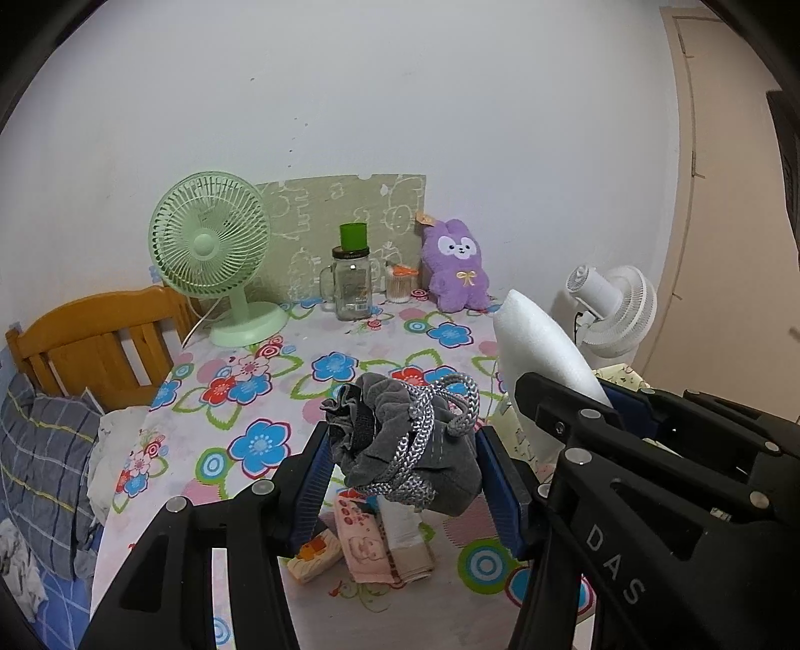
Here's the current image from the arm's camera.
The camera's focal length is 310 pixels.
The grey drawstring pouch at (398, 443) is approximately 48mm in width.
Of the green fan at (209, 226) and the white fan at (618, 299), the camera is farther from the white fan.
